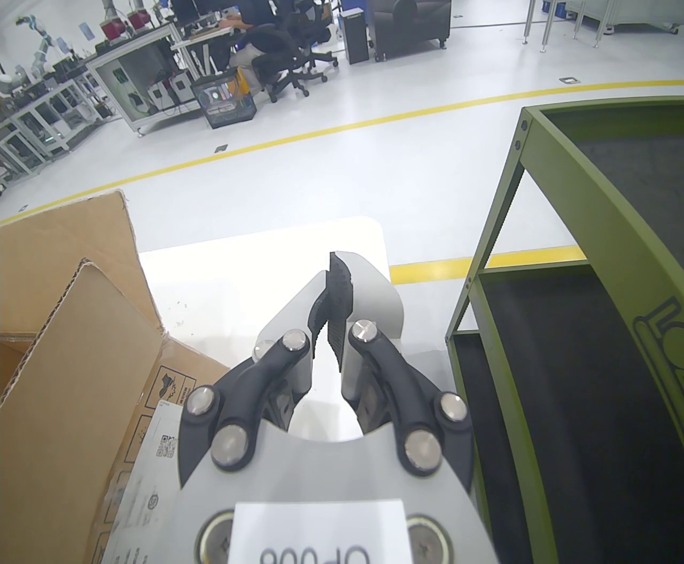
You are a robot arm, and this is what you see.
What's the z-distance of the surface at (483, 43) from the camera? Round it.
2.5 meters

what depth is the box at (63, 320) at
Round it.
0.1 meters

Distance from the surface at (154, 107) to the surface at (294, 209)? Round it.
2.8 meters

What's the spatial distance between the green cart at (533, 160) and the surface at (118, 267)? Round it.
0.4 meters

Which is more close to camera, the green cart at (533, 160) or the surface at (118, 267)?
the surface at (118, 267)

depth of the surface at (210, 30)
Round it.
2.3 meters

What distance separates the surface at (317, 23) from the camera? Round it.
2.7 meters

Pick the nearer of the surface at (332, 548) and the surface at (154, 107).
the surface at (332, 548)

